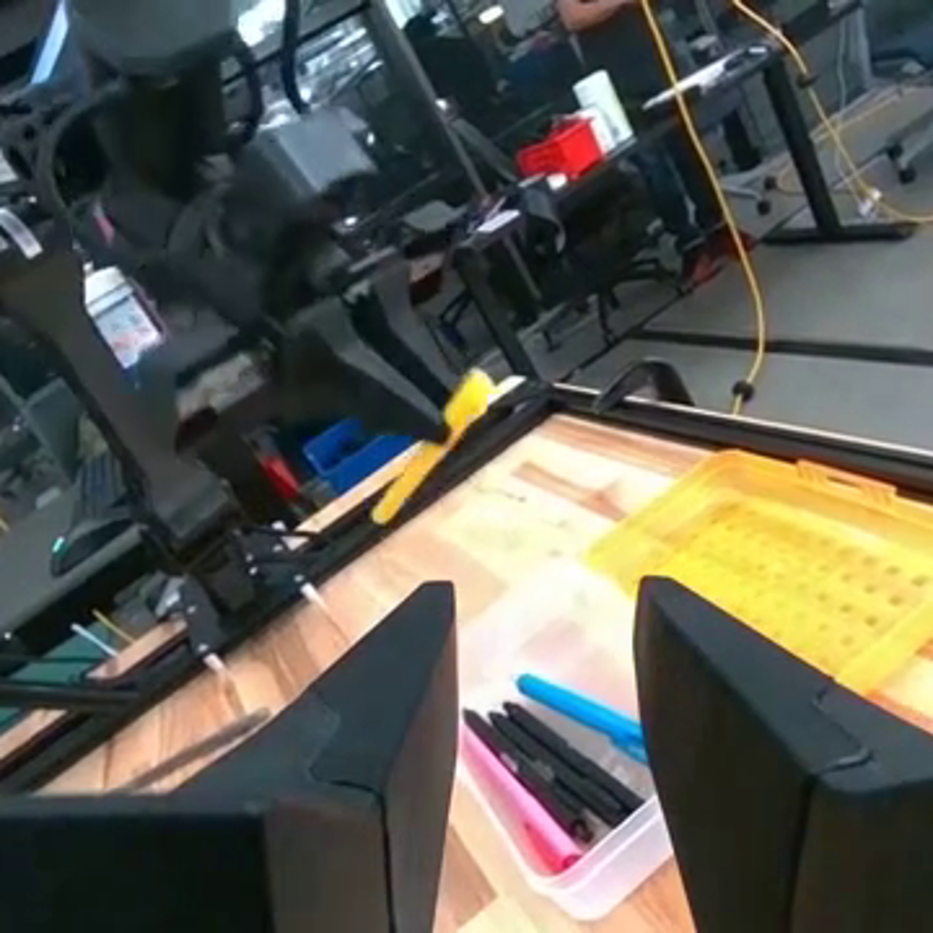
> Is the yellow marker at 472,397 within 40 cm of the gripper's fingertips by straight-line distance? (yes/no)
Yes.
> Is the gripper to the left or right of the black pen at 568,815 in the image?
left
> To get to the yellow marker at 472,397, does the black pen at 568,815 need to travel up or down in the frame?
up
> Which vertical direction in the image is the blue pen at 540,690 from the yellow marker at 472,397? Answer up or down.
down
